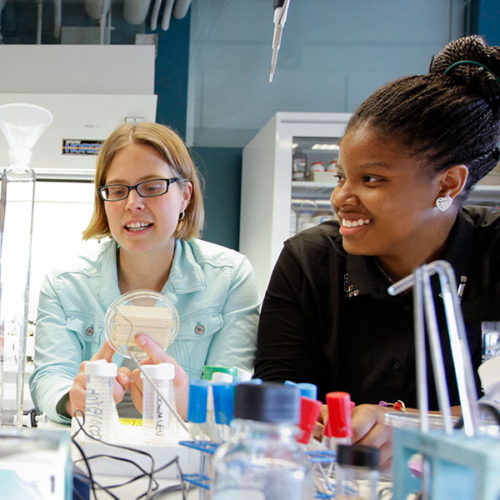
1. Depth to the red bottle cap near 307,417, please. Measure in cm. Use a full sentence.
The distance between the lens and the red bottle cap near 307,417 is 66.1 centimeters.
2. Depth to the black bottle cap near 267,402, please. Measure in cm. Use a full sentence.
The distance between the lens and the black bottle cap near 267,402 is 55.2 centimeters.
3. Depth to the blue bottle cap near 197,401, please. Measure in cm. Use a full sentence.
The distance between the lens and the blue bottle cap near 197,401 is 70.4 centimeters.
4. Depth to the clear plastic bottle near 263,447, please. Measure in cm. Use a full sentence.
The distance between the lens and the clear plastic bottle near 263,447 is 58.1 centimeters.
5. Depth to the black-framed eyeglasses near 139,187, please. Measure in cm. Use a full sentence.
The distance between the lens and the black-framed eyeglasses near 139,187 is 134.7 centimeters.
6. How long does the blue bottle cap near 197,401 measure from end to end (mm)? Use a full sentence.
The object referred to as the blue bottle cap near 197,401 is roughly 35 millimeters long.
